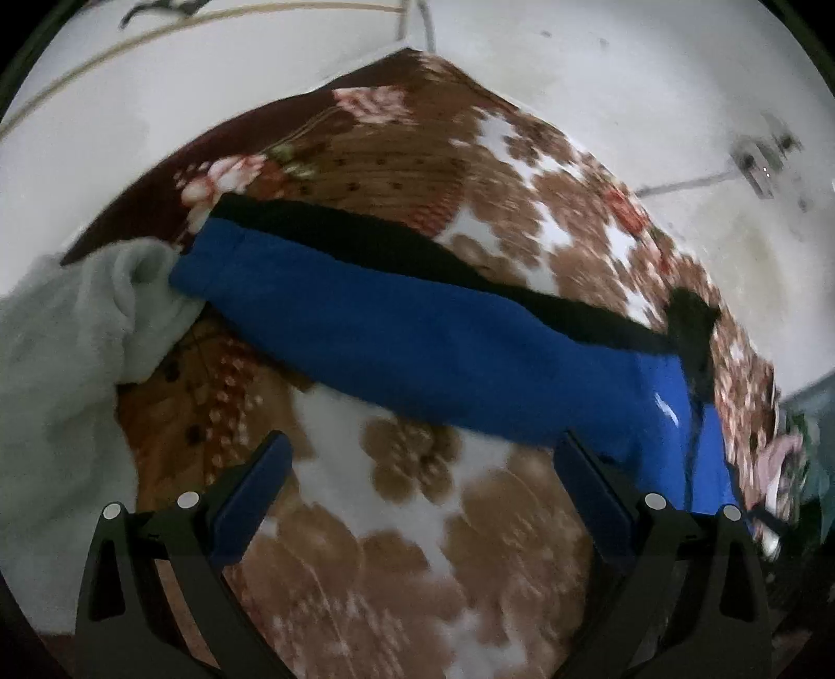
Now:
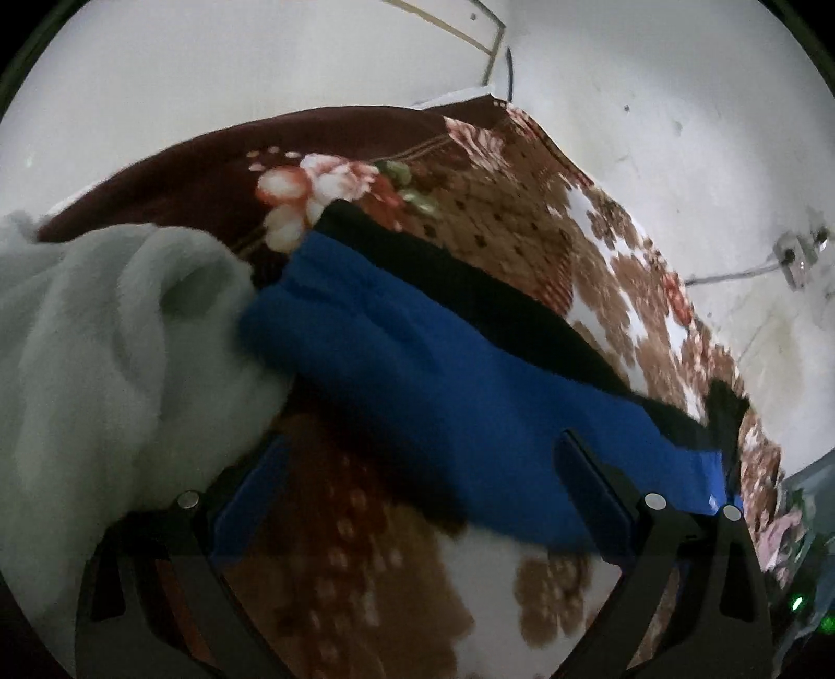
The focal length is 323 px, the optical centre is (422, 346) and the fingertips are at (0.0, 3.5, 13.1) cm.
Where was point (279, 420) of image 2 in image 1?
[195, 325]
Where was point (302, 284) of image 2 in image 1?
[199, 251]
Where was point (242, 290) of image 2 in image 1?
[171, 262]
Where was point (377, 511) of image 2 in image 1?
[248, 370]
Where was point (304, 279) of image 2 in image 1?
[204, 247]
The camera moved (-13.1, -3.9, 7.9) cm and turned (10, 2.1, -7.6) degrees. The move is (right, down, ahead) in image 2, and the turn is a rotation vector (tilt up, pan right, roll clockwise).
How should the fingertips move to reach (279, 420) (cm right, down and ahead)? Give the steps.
Same point in image 1: (195, 325)
Lens distortion: too large to triangulate
Depth ~ 13.7 cm
Right of the camera ~ -6.7 cm
Down from the camera ~ 3.4 cm
From the fingertips = (right, down, depth) - fingertips = (-6.7, 3.4, 13.7) - (0.0, 3.5, 13.1) = (-6.7, -0.1, 0.6) cm
Between the fingers? no
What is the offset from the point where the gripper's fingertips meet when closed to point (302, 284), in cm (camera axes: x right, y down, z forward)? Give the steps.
Same point in image 1: (199, 251)
Lens distortion: too large to triangulate
Depth ~ 15.4 cm
Right of the camera ~ -6.1 cm
Down from the camera ~ -3.1 cm
From the fingertips = (right, down, depth) - fingertips = (-6.1, -3.1, 15.4) - (0.0, 3.5, 13.1) = (-6.1, -6.6, 2.3) cm
Between the fingers? no
